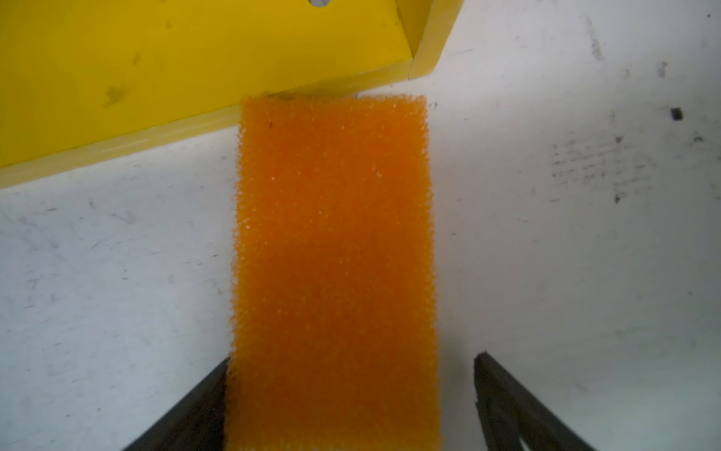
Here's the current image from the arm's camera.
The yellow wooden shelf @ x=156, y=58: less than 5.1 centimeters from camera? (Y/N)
N

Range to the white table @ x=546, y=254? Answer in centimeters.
10.7 centimeters

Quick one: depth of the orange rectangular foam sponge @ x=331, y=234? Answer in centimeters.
8.7 centimeters

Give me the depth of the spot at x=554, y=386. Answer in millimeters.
101 millimeters

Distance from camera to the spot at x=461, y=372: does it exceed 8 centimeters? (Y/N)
Y

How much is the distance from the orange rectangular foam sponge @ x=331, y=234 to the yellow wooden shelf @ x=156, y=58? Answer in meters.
0.098 meters

